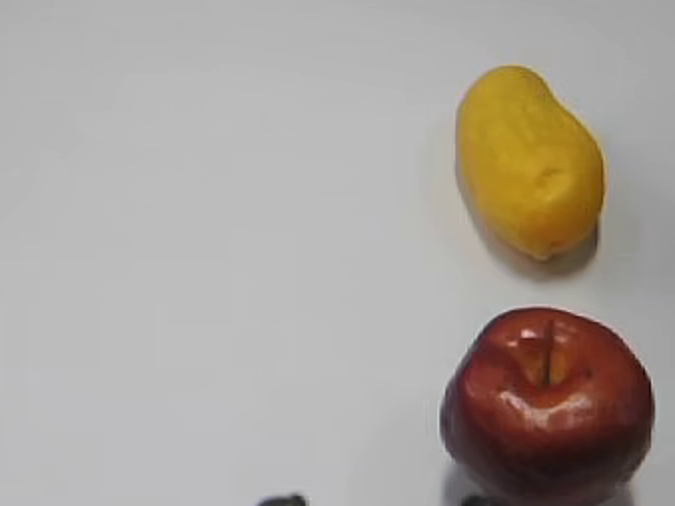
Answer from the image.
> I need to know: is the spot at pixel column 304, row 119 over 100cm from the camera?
No.
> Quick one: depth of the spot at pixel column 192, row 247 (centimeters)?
Approx. 45.6cm.
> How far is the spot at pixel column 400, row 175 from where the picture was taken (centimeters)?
Approx. 48.8cm.
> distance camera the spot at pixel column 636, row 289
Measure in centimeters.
Approx. 43.8cm.
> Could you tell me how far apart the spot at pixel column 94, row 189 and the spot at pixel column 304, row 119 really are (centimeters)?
Approx. 11.3cm.
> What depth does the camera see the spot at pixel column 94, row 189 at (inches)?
Approx. 19.0in.
